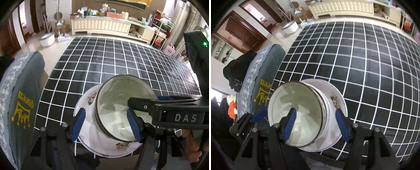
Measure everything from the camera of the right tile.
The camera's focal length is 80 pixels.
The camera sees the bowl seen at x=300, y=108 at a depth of 5.4 inches.
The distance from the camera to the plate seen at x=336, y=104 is 6.7 inches.
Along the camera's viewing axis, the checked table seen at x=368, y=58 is 7.9 inches out.
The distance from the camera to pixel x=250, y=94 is 16.9 inches.
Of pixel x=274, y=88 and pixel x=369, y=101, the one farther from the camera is pixel x=274, y=88.
